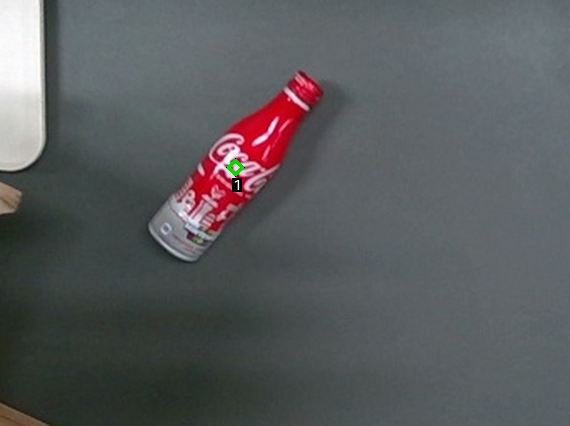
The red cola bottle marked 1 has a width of 5.5 cm.
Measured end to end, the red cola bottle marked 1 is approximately 19.5 cm.
